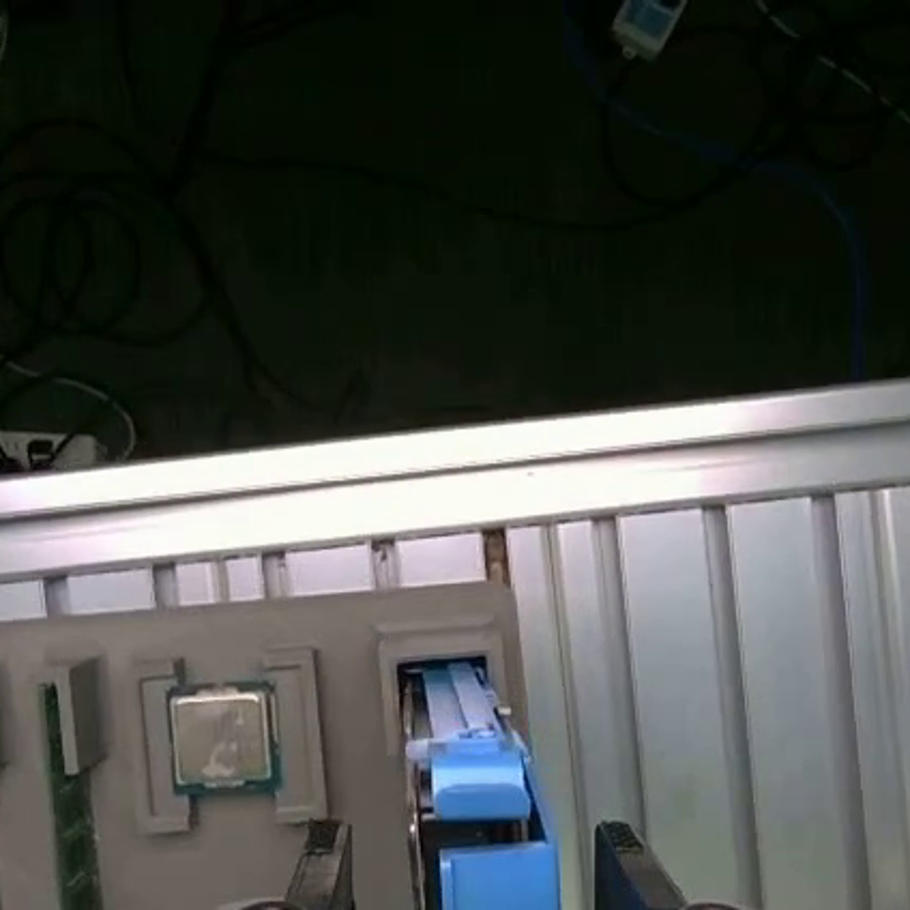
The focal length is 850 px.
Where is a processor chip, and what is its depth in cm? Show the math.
Pixel: (222, 720)
Edges: (219, 684), (225, 789)
Size in pixels = sqrt((225 - 219)^2 + (789 - 684)^2) = 105 px
Physical size: about 3.5 cm
Distance from the camera = focal length * physical size / size in pixels = 850 * 3.5 / 105 = 28.3 cm
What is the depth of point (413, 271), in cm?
114.4
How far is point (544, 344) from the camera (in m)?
1.147
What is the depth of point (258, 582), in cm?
30.6
